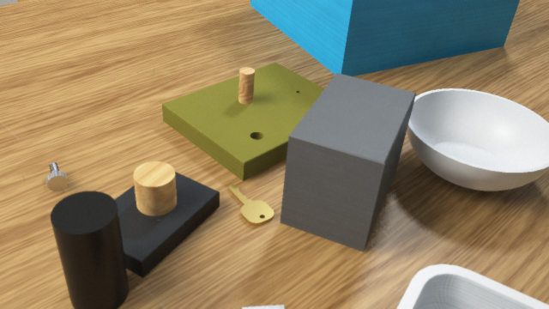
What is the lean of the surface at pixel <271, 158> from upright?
About 0 deg.
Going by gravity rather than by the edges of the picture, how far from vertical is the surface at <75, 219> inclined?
About 90 deg.
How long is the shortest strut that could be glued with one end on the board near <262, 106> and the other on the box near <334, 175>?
About 0.014 metres.
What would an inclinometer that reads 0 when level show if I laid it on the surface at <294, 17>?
About 90 deg.
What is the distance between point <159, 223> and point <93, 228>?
About 0.079 metres.
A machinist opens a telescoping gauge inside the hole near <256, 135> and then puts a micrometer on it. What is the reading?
About 0.011 metres.
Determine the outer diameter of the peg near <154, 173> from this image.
About 0.026 metres.
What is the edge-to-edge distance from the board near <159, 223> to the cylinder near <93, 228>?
About 0.006 metres.
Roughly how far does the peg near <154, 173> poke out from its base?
About 0.025 metres.
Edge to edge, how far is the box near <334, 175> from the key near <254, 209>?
About 0.006 metres.
